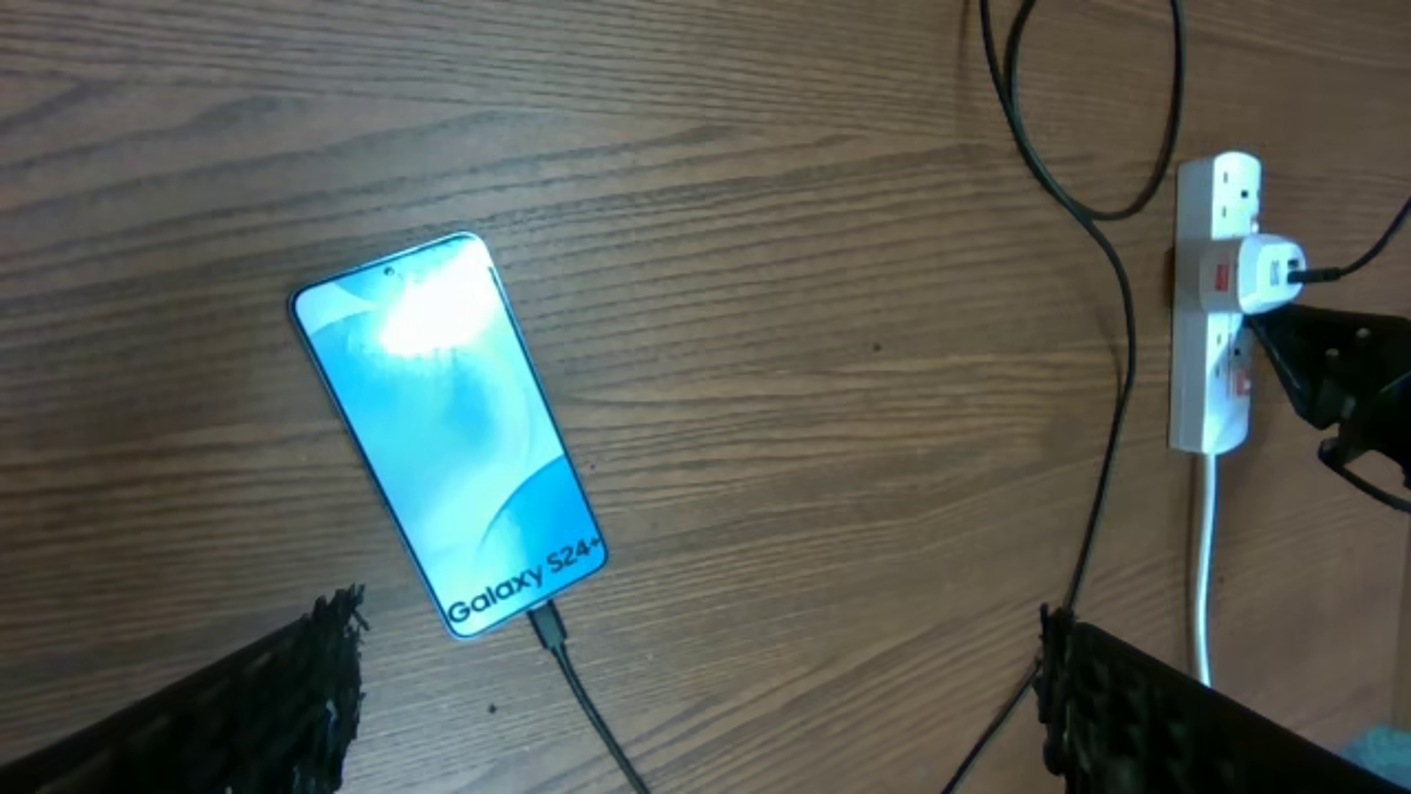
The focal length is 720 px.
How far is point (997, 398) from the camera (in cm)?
43.7
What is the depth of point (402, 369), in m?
0.281
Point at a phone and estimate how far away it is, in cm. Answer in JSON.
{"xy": [408, 329], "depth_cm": 27.9}
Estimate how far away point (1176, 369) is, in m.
0.508
